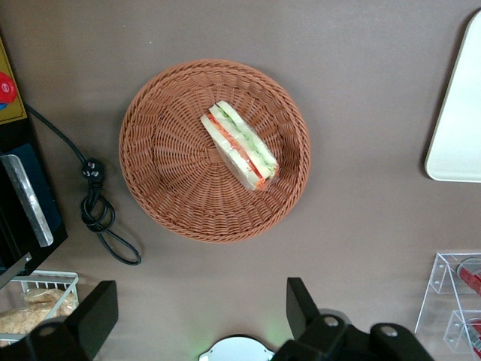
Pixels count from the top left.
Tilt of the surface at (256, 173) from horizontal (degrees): 13 degrees
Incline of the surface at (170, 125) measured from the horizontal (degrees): 8 degrees
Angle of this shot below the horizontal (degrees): 69 degrees
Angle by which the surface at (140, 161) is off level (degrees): 56 degrees
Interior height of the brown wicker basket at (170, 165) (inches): 2 in
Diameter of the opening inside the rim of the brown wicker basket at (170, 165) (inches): 11 in
